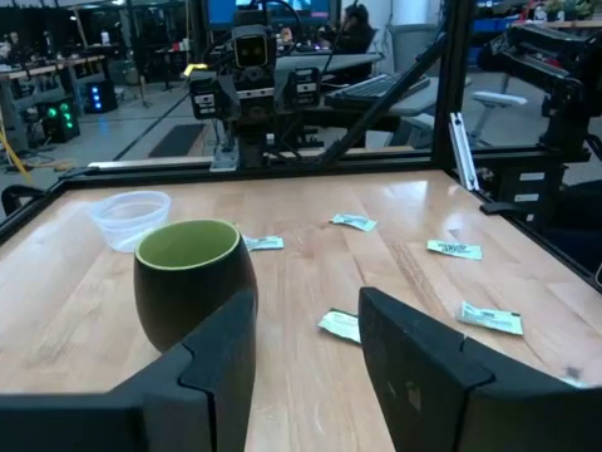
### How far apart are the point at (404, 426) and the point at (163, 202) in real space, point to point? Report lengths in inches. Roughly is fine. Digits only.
21

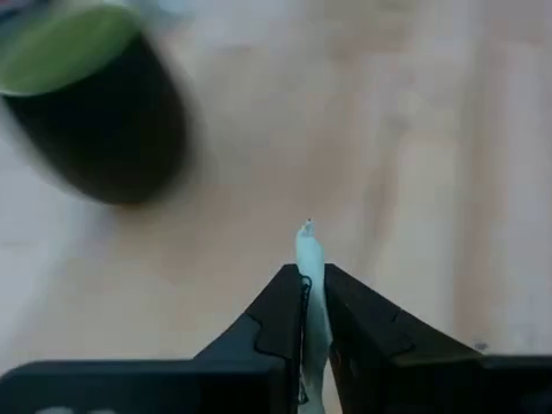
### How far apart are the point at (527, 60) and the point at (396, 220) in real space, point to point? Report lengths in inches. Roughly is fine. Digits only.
7

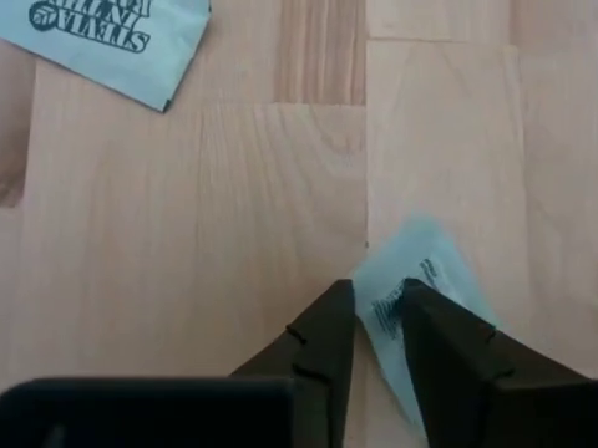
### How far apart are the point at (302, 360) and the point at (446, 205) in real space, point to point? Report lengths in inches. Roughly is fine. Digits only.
2

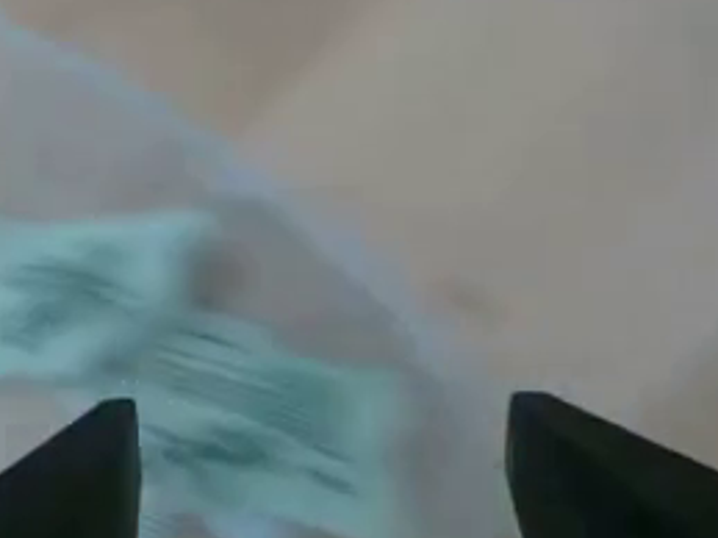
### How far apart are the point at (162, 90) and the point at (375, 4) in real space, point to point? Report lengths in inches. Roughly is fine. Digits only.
2

